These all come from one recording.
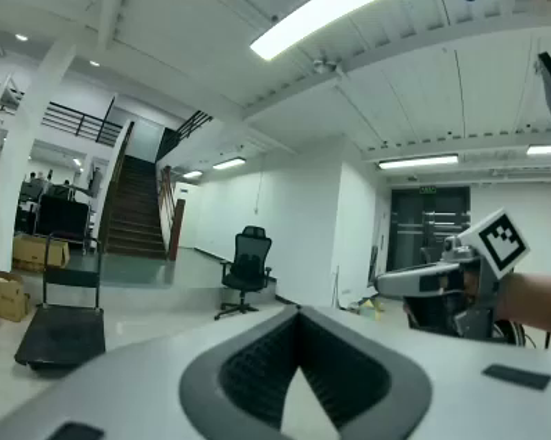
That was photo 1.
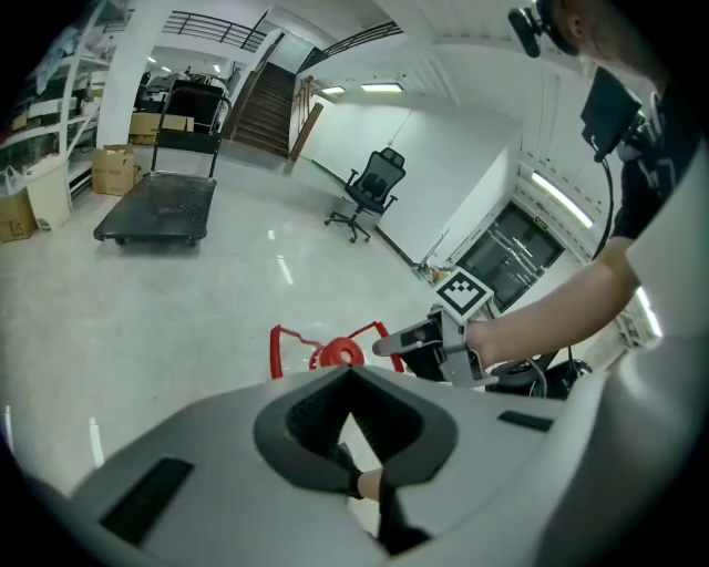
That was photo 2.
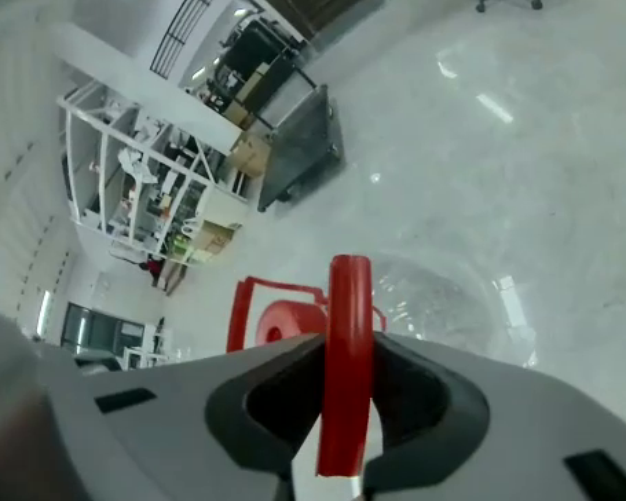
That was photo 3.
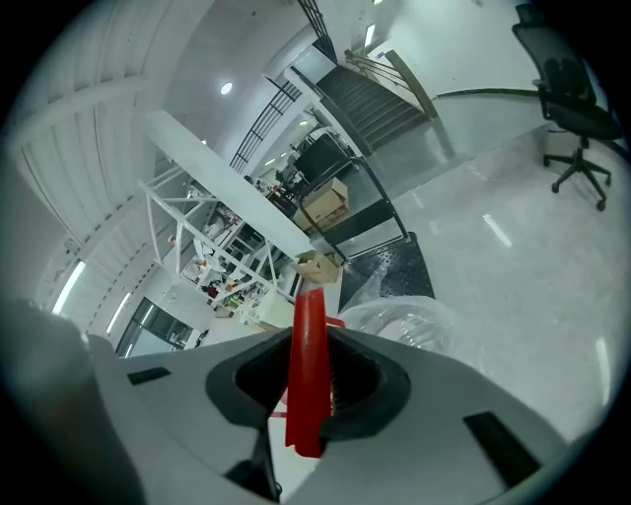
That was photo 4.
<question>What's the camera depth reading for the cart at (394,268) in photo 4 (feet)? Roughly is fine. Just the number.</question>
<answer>3</answer>
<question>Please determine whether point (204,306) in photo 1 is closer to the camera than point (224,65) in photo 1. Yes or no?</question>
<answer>no</answer>
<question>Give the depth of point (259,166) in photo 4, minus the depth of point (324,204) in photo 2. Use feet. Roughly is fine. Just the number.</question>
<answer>16</answer>
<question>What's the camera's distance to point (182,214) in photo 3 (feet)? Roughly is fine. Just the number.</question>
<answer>10</answer>
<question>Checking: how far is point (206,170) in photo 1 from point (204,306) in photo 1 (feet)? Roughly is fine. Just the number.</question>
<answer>16</answer>
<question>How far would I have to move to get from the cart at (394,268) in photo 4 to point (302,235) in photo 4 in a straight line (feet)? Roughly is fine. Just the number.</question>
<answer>4</answer>
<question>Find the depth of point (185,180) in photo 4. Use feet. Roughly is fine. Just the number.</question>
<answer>4</answer>
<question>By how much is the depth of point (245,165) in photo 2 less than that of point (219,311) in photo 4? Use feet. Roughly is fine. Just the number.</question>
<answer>9</answer>
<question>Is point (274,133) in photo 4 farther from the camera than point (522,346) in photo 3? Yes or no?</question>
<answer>yes</answer>
